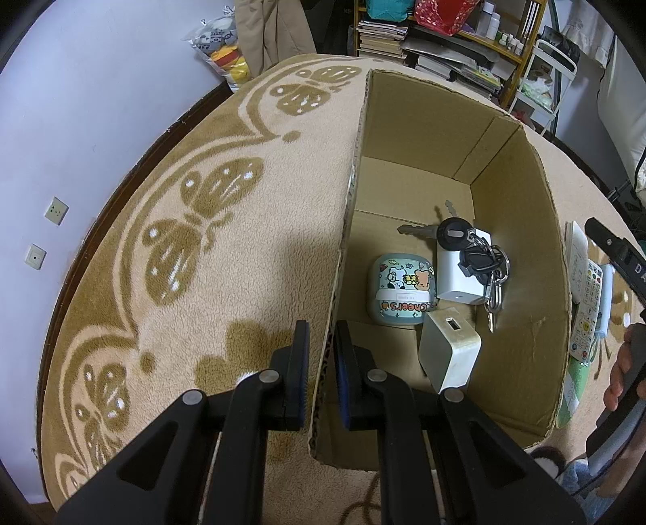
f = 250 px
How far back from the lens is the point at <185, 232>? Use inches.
9.8 in

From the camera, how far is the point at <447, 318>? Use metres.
0.153 m

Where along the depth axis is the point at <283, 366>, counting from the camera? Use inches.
3.5 in

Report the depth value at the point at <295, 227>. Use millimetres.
235 mm

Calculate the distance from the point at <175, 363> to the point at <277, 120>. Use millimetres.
321 mm

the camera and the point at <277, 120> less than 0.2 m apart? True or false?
false

